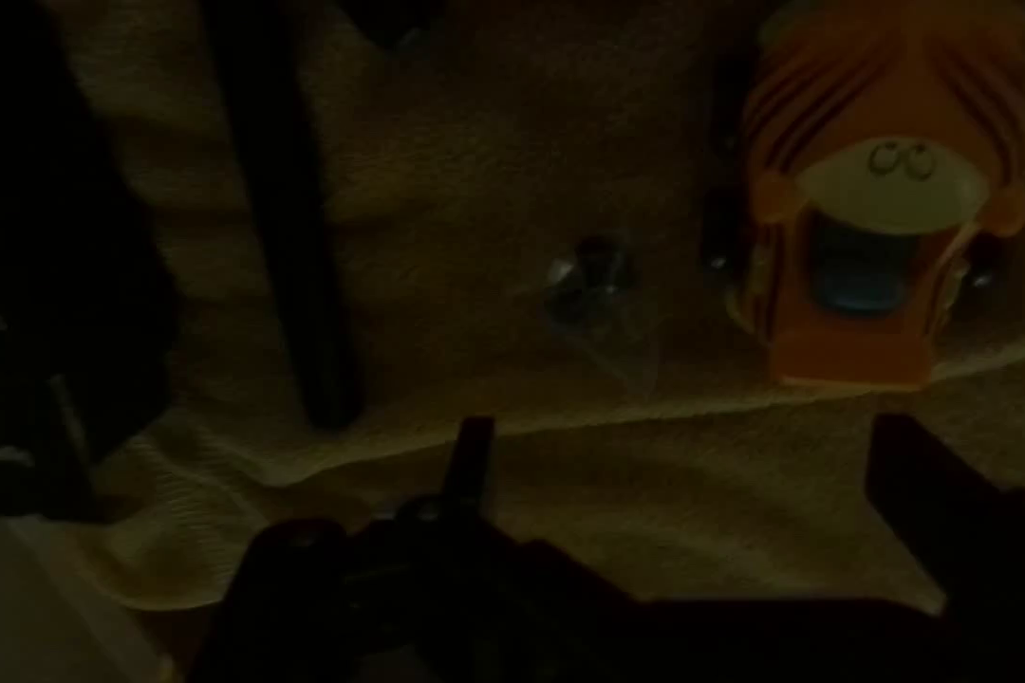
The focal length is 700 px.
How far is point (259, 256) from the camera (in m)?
0.283
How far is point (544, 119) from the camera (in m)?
0.230
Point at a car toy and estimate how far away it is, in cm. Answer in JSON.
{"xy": [879, 219], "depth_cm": 18.1}
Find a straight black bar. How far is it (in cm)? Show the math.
Position in the image: (282, 219)
Edge pixels: (252, 219), (324, 201)
Apparent size = sqrt((324 - 252)^2 + (219 - 201)^2) = 74 px
True size ≈ 2.5 cm
Depth = focal length * true size / apparent size = 700 * 2.5 / 74 = 23.6 cm
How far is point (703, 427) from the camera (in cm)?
28.2
